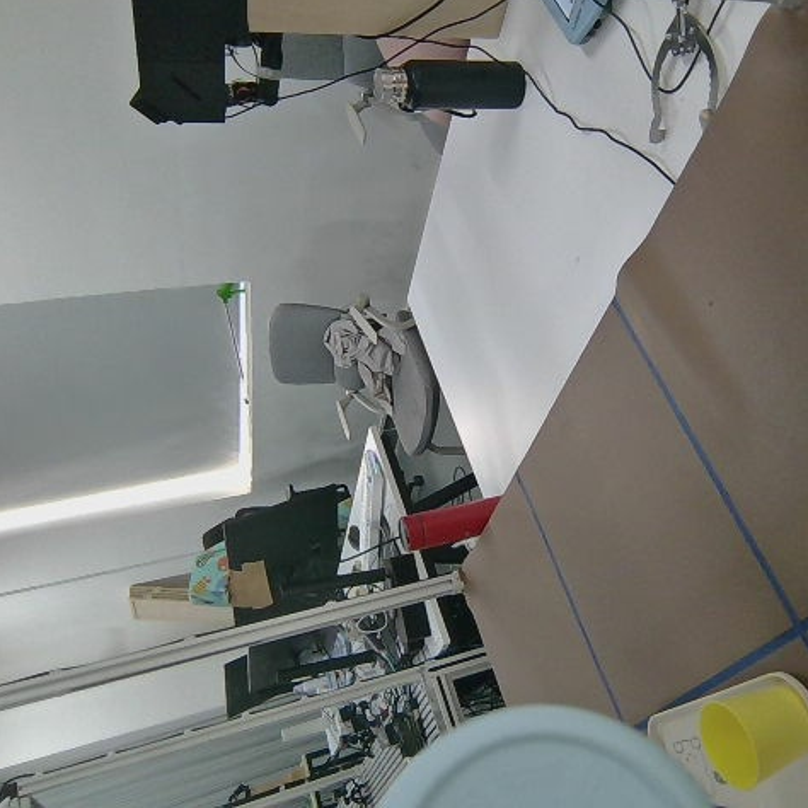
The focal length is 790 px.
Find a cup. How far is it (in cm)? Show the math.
Position in the image: (754, 732)
Endpoints: (708, 756), (806, 707)
Apparent size = sqrt((806 - 708)**2 + (756 - 707)**2) = 110 px
Actual size ~ 9.8 cm
Depth = focal length * actual size / apparent size = 790 * 9.8 / 110 = 70.4 cm
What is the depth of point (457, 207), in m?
1.533
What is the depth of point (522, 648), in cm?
130.3
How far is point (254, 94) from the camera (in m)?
1.200
